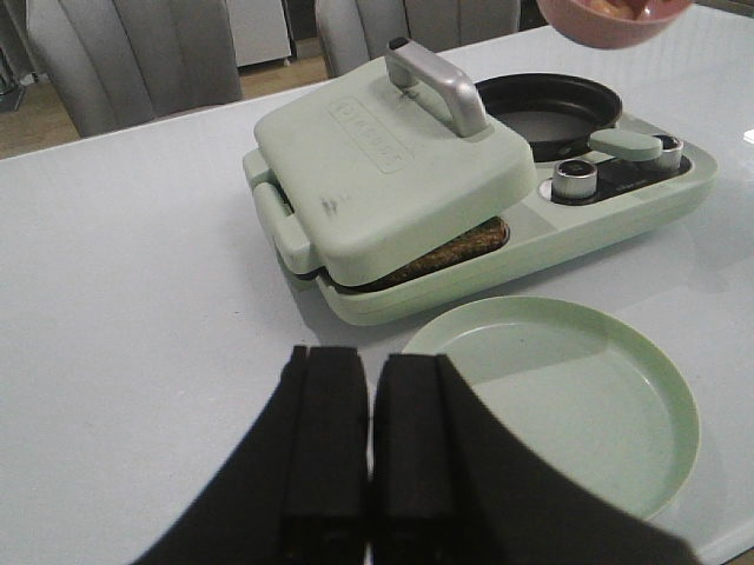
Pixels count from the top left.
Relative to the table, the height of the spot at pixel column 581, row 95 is 6.6 cm.
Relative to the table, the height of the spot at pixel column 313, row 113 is 11.0 cm.
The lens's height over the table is 31.3 cm.
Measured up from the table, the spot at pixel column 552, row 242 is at 5.0 cm.
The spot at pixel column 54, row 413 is 0.0 cm above the table.
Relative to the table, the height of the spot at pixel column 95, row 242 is 0.0 cm.
